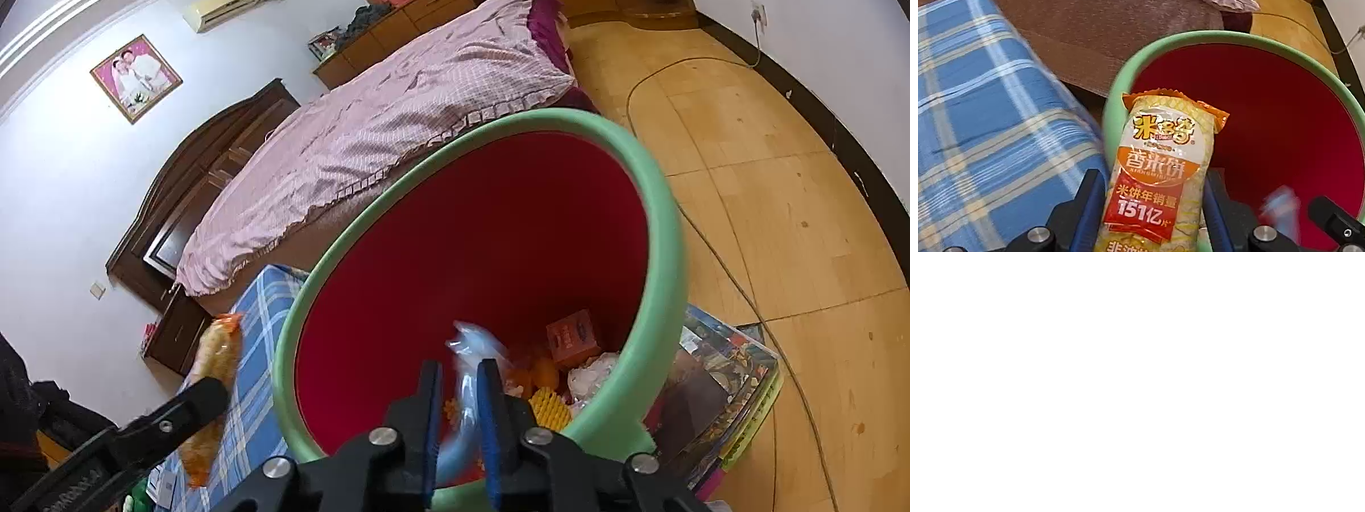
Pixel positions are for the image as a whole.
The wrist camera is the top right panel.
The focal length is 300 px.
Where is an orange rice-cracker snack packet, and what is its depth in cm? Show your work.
Position in the image: (1155, 199)
Endpoints: (1106, 193), (1200, 217)
Size in the image = √((1200 - 1106)² + (217 - 193)²) = 97 px
True size ≈ 3.7 cm
Depth = focal length × true size / size in the image = 300 × 3.7 / 97 = 11.4 cm
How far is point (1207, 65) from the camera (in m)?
0.306
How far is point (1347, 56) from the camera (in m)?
1.409
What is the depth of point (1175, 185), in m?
0.110
